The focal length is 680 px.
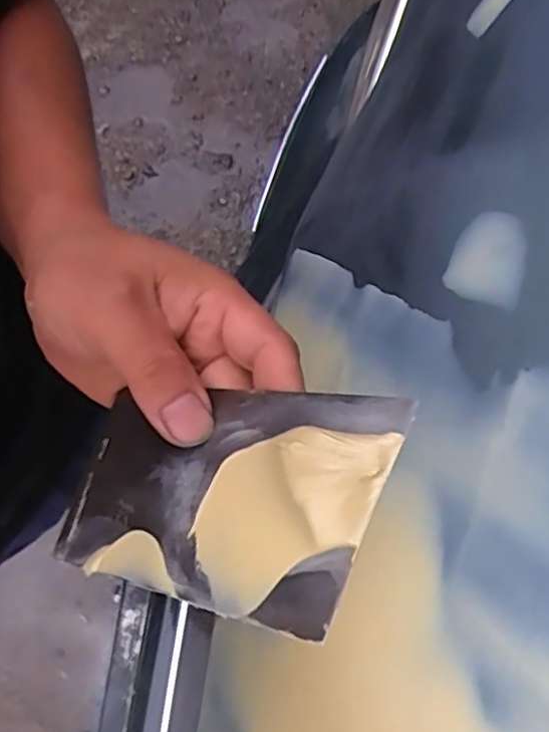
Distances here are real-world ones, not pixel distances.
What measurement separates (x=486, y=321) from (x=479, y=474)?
0.207 feet

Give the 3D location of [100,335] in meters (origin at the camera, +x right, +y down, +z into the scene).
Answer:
(-0.060, -0.011, 0.238)

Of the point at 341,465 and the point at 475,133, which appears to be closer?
the point at 341,465

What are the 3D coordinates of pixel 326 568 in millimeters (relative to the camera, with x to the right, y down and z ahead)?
(15, 58, 196)

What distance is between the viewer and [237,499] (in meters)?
0.225

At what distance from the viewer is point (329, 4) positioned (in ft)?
4.495

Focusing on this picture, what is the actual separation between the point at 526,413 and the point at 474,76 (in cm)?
16.8

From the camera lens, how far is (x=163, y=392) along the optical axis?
0.240 metres

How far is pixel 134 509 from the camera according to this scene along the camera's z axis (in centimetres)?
25.1

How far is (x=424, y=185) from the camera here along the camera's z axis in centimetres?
32.3

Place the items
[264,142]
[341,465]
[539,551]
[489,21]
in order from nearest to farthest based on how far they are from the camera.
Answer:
[341,465] → [539,551] → [489,21] → [264,142]

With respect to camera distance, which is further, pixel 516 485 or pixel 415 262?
pixel 415 262

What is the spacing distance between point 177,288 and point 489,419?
13.4 centimetres

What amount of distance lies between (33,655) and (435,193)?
1217 mm

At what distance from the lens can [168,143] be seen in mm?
1357

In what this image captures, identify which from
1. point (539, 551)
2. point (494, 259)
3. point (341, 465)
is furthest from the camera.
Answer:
point (494, 259)

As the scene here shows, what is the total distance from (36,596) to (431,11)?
1218mm

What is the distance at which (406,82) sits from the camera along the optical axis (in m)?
0.352

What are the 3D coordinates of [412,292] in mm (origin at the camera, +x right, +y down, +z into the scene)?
(61, -33, 303)

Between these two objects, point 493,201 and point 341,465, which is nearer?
point 341,465

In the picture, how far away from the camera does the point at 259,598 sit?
20.4 cm

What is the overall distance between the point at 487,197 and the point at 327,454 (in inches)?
6.37

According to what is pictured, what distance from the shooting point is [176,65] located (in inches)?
54.90
